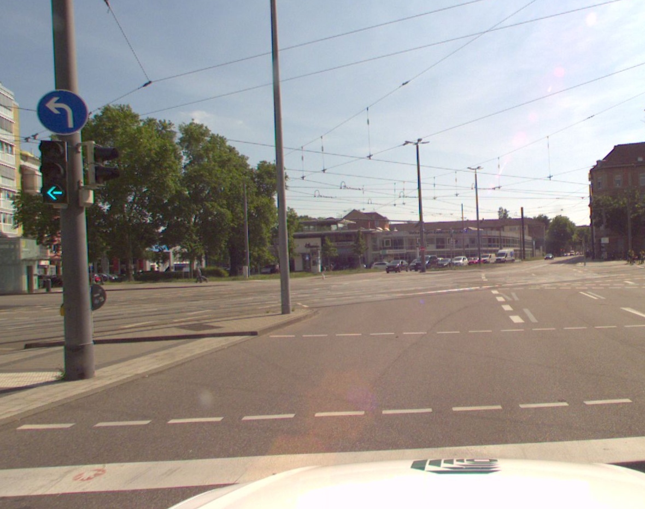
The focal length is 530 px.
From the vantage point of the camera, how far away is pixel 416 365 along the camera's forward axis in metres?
7.51

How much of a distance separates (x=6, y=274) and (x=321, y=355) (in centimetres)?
4354

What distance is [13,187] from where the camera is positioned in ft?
251

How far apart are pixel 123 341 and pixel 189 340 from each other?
4.57 ft

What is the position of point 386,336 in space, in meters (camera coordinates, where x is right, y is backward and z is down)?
(1.36, -10.63, 1.63)

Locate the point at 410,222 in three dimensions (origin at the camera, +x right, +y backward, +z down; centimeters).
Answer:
(966, -5561, -342)

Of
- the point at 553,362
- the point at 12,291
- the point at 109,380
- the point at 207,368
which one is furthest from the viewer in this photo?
the point at 12,291

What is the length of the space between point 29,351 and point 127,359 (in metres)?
3.31

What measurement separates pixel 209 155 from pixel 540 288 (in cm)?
5591

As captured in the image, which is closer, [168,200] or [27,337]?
[27,337]

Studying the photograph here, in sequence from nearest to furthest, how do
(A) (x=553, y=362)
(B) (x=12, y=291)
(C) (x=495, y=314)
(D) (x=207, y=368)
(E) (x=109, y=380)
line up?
(A) (x=553, y=362), (E) (x=109, y=380), (D) (x=207, y=368), (C) (x=495, y=314), (B) (x=12, y=291)

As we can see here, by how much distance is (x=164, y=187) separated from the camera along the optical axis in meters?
65.6

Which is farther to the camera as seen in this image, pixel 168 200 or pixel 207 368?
pixel 168 200

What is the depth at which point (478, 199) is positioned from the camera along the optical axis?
74.1 m

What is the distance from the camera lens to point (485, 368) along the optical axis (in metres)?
6.96

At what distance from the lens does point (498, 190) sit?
1194 inches

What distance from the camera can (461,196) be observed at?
110 feet

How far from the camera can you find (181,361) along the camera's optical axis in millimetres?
9019

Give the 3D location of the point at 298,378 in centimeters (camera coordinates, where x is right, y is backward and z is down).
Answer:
(-23, -720, 160)

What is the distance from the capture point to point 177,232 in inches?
2714

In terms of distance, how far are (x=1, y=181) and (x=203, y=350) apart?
69.4 m

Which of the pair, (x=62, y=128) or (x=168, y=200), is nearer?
(x=62, y=128)

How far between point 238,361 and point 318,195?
22841 mm
